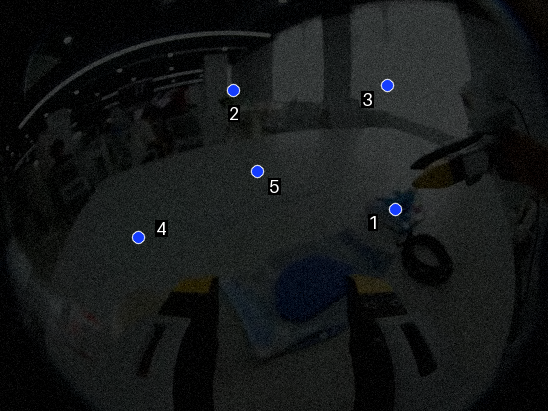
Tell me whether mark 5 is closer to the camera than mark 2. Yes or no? yes
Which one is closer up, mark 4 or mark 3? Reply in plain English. Mark 4 is the nearer one.
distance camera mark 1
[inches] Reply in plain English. About 12.2 in from the camera.
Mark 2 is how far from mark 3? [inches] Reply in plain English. Best guess: 216.9 in.
